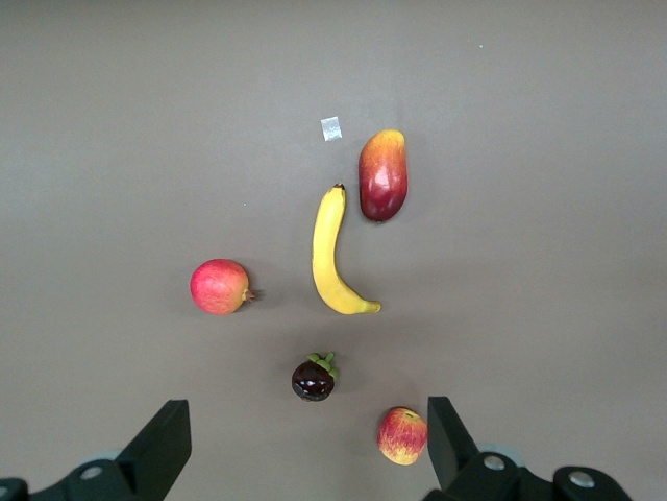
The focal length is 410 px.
How far does the apple @ (x=402, y=435) lie from the point of view of this shot? Answer in inches.
Answer: 22 inches.
What's the distance to point (x=618, y=290) from the camera position? Answer in inches.
Answer: 23 inches.
At which pixel can you see a small paper scrap, and how far away, in inches?
Answer: (x=331, y=128), 22 inches
How far away does the banana sit from the point where this was shot? Answer in inches.
Answer: 22 inches.
